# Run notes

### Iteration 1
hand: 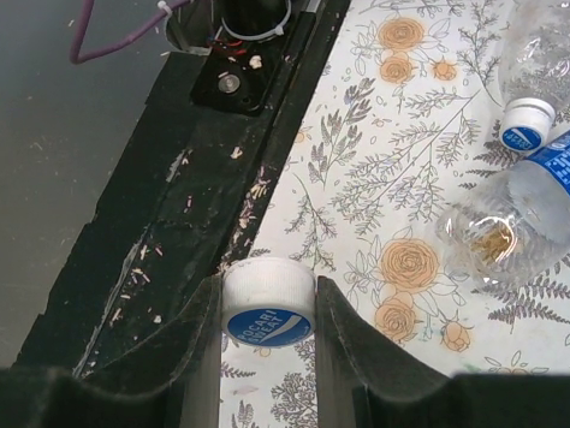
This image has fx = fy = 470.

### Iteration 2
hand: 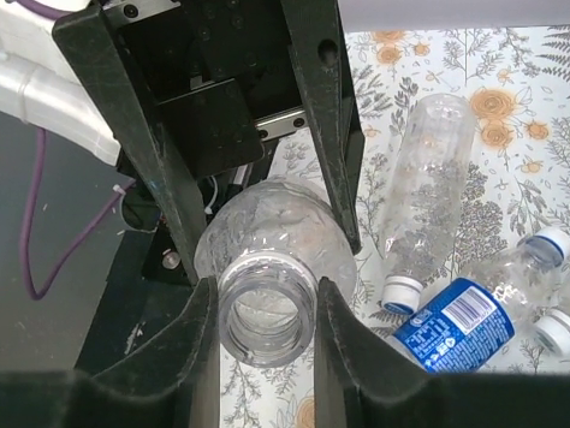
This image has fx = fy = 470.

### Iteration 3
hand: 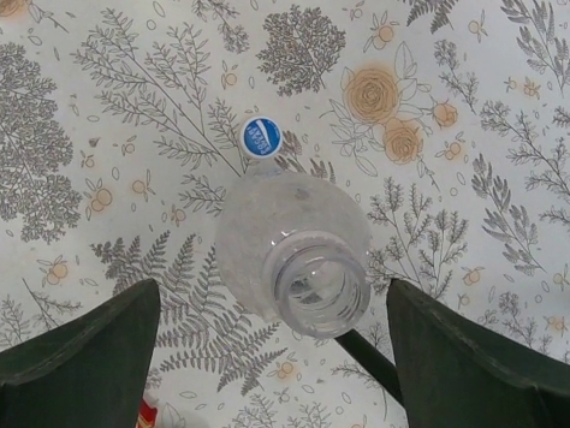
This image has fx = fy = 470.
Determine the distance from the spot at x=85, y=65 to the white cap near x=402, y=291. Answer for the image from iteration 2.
approx. 28.9 centimetres

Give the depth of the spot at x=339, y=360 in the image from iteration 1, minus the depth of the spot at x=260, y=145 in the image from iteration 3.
-23.3 centimetres

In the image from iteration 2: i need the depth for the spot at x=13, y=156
approx. 66.8 centimetres

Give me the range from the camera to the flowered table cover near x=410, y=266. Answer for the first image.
approx. 33.0 centimetres

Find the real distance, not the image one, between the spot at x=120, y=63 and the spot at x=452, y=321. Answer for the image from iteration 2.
approx. 29.0 centimetres

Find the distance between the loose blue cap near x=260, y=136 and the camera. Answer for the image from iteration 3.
approx. 31.7 centimetres

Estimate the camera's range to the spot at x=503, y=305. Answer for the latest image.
approx. 37.6 centimetres

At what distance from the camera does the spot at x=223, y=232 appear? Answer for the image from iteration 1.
approx. 37.4 centimetres

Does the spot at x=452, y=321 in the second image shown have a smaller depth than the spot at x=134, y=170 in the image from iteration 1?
yep

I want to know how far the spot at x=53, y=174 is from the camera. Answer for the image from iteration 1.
approx. 42.2 centimetres

